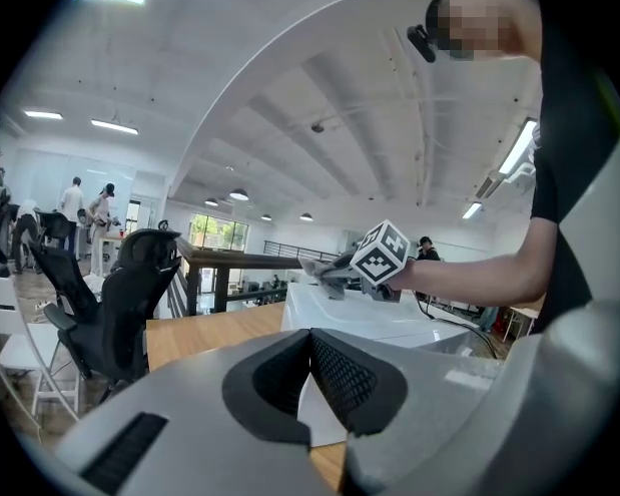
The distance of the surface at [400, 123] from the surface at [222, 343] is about 3.64m.
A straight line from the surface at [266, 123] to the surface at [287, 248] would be 5.39m long.
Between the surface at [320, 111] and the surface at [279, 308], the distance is 3.40m.
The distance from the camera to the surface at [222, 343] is 0.42m.
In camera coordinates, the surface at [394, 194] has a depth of 5.04m.
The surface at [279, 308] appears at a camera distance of 0.84m.
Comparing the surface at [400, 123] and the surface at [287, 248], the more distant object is the surface at [287, 248].
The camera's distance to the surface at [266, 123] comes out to 2.88m.
